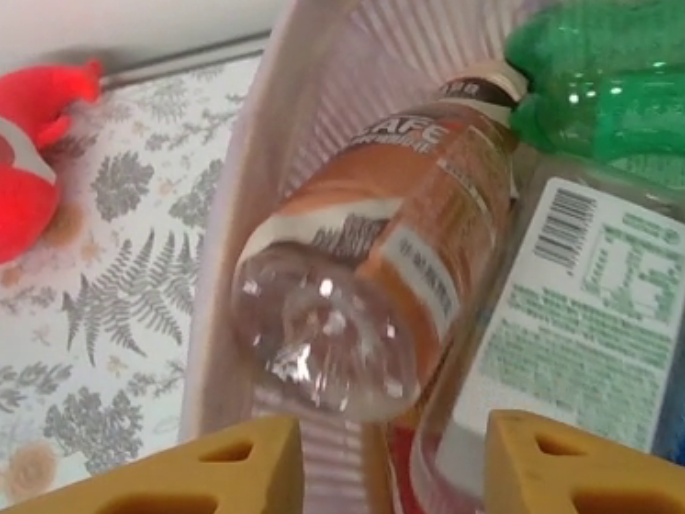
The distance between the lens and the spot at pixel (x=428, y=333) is one hundred seventy-five millimetres.
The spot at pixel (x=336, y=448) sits two hundred thirty-six millimetres from the camera.
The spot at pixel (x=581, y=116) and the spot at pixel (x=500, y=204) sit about fifty-two millimetres from each other.
